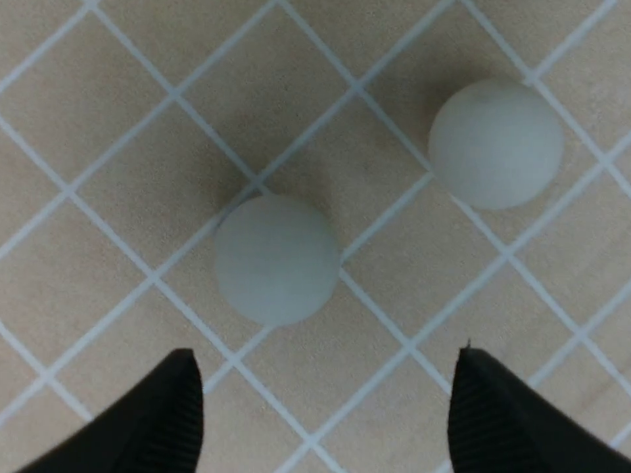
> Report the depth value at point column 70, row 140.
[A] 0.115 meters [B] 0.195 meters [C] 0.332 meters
[B]
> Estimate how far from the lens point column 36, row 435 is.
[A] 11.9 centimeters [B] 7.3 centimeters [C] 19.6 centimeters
[C]
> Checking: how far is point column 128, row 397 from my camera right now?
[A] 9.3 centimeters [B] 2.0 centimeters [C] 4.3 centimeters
[A]
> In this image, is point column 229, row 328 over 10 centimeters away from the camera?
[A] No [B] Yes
[B]
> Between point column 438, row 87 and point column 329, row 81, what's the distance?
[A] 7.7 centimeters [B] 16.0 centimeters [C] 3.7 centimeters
[C]
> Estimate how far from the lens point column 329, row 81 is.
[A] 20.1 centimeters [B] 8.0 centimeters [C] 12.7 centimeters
[A]
